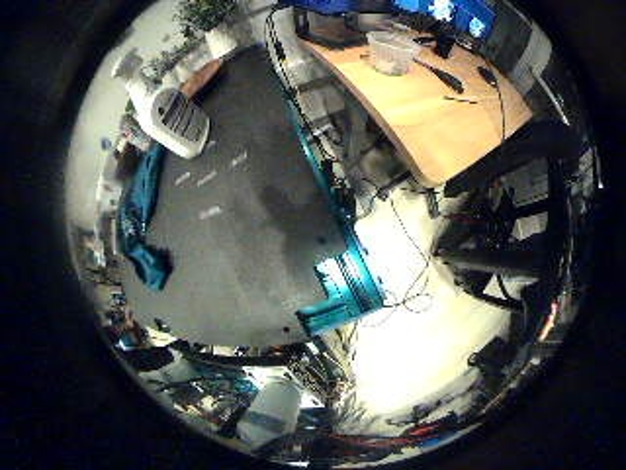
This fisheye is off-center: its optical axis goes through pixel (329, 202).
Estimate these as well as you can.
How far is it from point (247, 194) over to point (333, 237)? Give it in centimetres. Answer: Around 13 centimetres.
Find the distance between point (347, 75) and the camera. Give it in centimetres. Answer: Roughly 26 centimetres.
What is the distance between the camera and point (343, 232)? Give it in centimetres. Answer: Its depth is about 18 centimetres.
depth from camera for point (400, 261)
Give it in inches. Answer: Maybe 34 inches.
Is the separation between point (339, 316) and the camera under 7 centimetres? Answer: no
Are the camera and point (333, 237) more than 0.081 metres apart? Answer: yes
